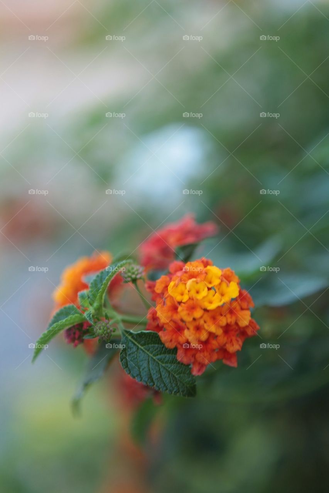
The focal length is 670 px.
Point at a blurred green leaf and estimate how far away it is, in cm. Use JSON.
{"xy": [93, 372], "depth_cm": 25.0}
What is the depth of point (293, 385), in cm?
29.2
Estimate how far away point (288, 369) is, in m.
0.30
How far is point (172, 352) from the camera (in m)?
0.23
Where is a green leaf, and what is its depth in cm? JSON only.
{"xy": [286, 288], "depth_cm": 27.6}
